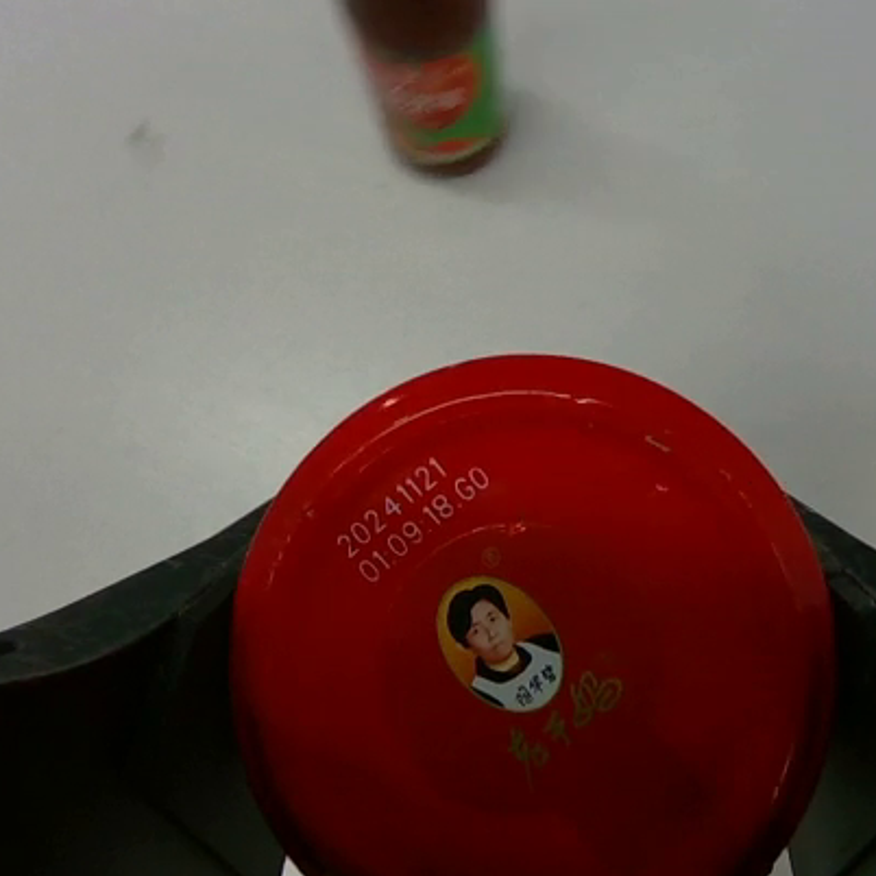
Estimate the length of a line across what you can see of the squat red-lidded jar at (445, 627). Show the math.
Actual size ≈ 6.3 cm
Opposite edges: (234, 627), (831, 627)
Size in pixels = 831 - 234 = 597 px
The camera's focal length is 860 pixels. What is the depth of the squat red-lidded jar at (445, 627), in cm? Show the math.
Depth = focal length · actual size / size in pixels = 860 · 6.3 / 597 = 9.1 cm
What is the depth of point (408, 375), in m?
0.335
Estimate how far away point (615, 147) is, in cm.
36.2
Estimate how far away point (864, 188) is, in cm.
35.6
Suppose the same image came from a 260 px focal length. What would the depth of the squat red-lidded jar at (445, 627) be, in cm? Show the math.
Depth = focal length · actual size / size in pixels = 260 · 6.3 / 597 = 2.7 cm
